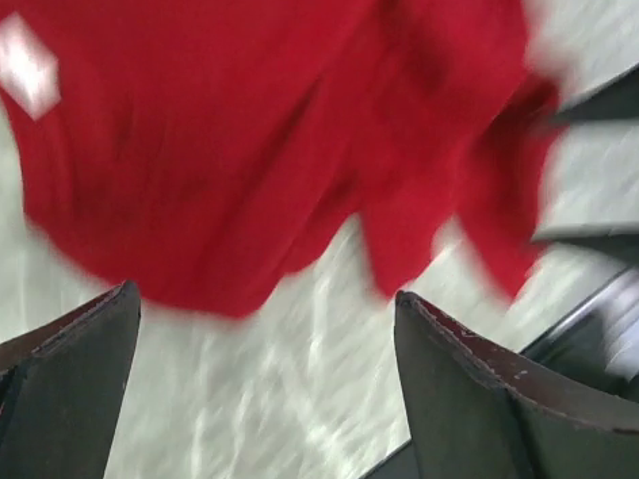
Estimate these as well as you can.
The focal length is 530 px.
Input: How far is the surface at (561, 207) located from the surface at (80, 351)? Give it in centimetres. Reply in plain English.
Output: About 48.8 cm, straight-line.
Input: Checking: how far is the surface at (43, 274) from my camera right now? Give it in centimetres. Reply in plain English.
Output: 25.1 cm, roughly.
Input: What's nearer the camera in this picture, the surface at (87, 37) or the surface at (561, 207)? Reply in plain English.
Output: That's the surface at (87, 37).
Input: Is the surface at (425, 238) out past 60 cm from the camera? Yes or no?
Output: No.
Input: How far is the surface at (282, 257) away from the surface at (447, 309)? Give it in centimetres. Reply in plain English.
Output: Looks like 18.7 cm.
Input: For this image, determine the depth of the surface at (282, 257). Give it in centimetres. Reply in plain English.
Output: The depth is 29.7 cm.
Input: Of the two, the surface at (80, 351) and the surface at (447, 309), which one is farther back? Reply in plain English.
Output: Farther: the surface at (447, 309)
